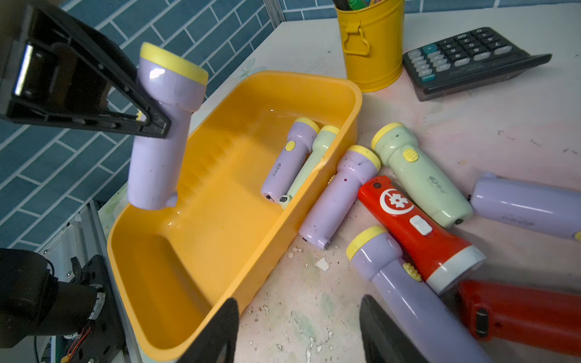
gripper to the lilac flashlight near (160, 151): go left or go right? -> Left for the lilac flashlight near (160, 151).
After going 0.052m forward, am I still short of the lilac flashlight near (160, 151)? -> Yes
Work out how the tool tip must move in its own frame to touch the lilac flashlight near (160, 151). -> Shift 0.109m left, 0.039m up and 0.097m forward.
